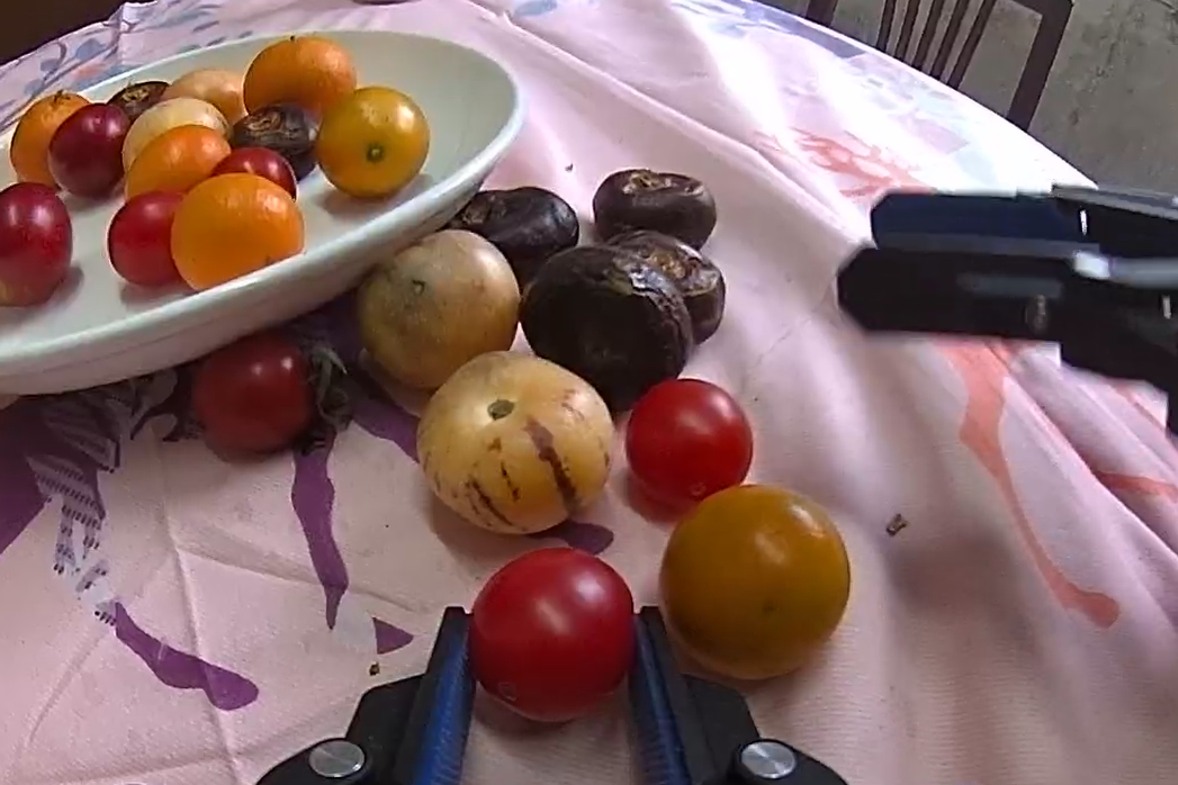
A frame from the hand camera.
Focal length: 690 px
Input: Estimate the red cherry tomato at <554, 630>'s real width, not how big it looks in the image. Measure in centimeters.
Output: Around 2.7 cm.
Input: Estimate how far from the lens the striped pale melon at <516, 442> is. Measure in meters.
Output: Around 0.132 m.
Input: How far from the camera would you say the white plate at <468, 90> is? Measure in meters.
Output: Around 0.239 m.
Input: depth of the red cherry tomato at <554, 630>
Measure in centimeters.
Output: Around 10.7 cm.
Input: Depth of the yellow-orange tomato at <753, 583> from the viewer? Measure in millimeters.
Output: Around 115 mm.
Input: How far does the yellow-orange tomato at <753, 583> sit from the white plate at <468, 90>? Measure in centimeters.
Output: Around 21.6 cm.
